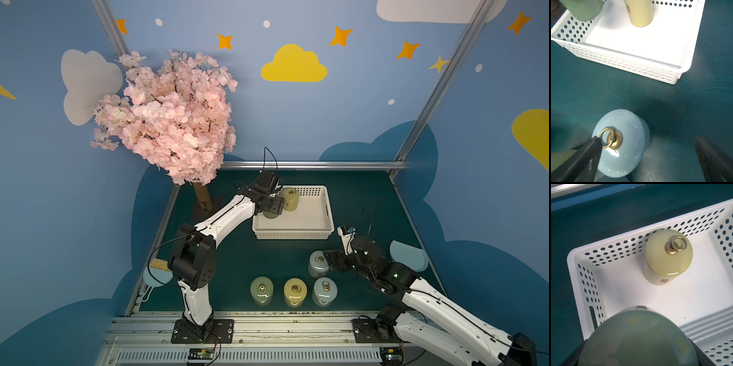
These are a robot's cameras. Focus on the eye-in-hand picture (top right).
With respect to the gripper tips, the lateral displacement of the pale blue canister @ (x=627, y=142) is 1.1 inches to the left.
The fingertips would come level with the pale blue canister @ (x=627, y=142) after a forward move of 1.3 inches.
